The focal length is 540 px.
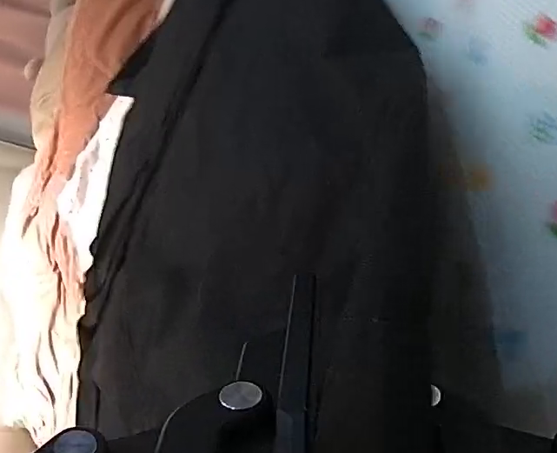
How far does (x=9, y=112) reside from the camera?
1.90 meters

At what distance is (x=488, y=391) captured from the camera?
0.409ft

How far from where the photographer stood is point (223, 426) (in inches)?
3.18

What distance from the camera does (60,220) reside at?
113.5 cm

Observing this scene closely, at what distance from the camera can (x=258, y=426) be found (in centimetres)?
8.6

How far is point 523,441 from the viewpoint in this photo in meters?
0.08

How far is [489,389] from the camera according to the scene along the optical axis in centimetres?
12.5

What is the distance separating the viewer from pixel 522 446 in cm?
7.7

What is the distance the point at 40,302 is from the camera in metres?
1.13
